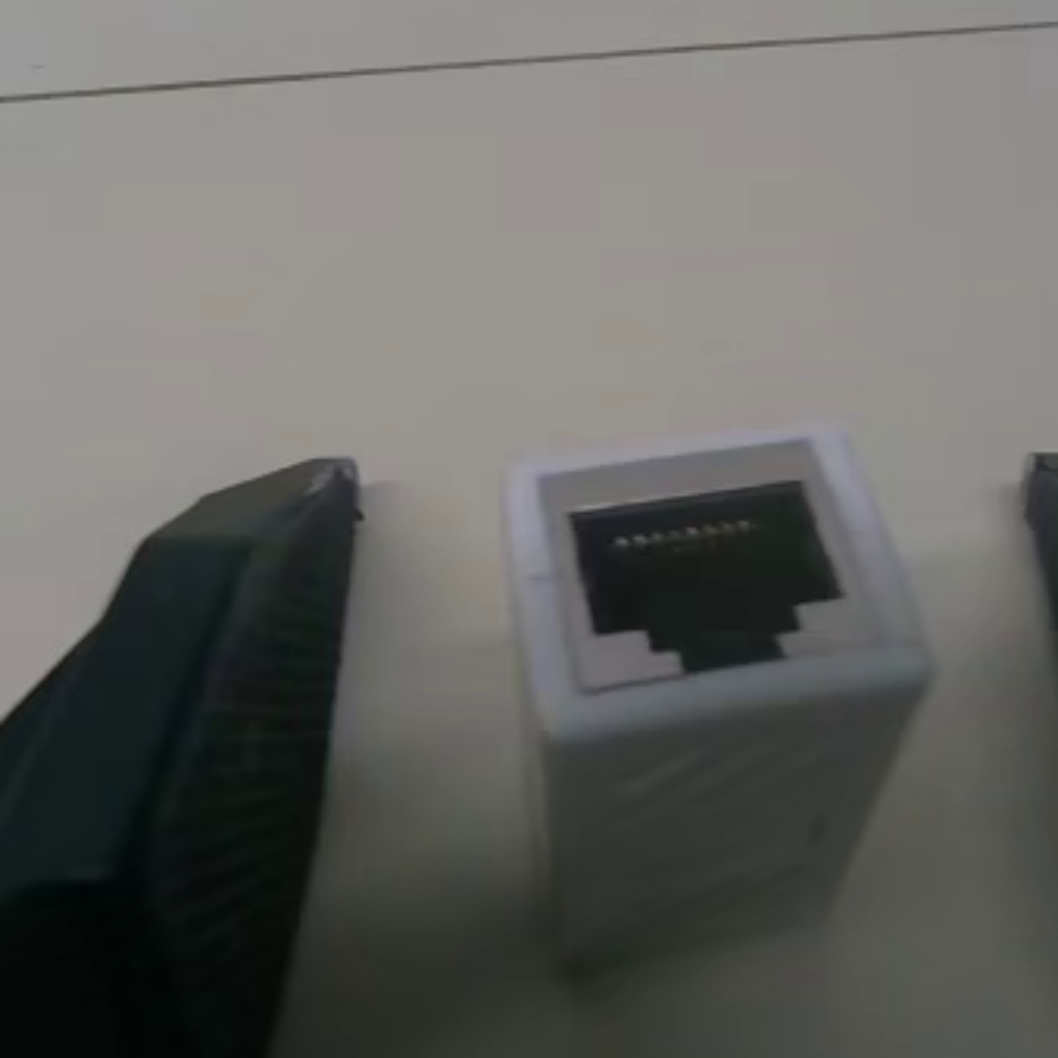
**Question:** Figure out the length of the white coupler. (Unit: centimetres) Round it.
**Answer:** around 3cm

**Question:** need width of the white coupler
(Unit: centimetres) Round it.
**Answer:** around 2cm

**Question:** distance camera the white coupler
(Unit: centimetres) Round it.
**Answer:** around 7cm

